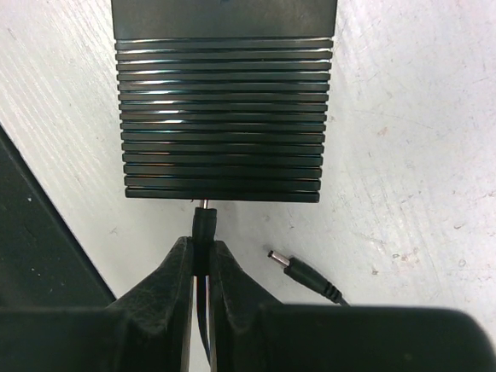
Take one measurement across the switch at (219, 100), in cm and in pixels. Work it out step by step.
Real size ≈ 6.4 cm
Opposite edges: (119, 100), (328, 100)
Size in pixels = 328 − 119 = 209 px
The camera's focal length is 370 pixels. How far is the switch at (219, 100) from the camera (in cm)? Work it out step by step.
Depth = focal length × real size / size in pixels = 370 × 6.4 / 209 = 11.3 cm
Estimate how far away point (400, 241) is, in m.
0.15
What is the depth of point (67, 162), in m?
0.15
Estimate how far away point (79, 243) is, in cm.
16.7
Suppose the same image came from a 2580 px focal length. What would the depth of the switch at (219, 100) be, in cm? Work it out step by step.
Depth = focal length × real size / size in pixels = 2580 × 6.4 / 209 = 79.0 cm
